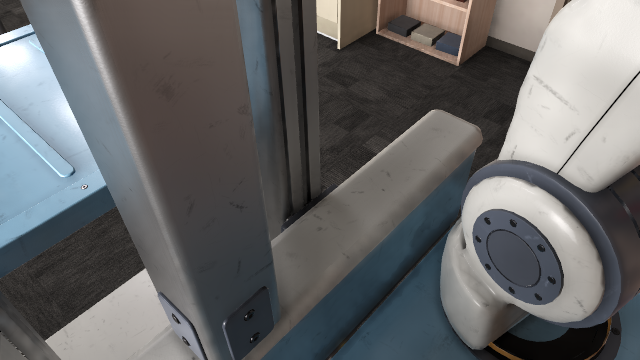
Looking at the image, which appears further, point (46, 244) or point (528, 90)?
point (46, 244)

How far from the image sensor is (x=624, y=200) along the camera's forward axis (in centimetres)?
24.6

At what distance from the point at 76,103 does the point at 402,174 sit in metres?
0.247

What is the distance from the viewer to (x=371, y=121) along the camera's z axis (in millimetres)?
2266

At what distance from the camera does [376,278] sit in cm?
37.1

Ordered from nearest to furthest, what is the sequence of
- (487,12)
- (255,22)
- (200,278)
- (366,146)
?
(200,278) → (255,22) → (366,146) → (487,12)

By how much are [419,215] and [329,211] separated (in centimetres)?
8.4

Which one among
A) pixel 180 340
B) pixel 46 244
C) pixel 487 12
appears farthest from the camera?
pixel 487 12

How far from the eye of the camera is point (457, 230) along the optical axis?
34.0cm

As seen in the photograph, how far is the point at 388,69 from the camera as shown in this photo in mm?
2584

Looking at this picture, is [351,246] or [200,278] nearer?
[200,278]

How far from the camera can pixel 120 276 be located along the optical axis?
1.673 metres

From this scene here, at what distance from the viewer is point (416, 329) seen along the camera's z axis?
35.7cm

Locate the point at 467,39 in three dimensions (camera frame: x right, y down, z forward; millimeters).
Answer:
(772, -735, 2514)

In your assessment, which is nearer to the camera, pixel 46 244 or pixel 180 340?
pixel 180 340

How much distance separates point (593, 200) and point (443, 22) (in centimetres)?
281.9

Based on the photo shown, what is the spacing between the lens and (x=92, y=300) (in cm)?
160.7

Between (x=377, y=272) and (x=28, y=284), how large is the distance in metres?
1.687

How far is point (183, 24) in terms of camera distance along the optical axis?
136mm

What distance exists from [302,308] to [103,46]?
8.04 inches

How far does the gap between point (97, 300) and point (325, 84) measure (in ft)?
4.855

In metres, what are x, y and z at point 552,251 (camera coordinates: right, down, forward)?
(0.122, 0.038, 0.252)

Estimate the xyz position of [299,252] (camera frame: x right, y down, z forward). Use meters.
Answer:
(-0.013, 0.047, 0.310)
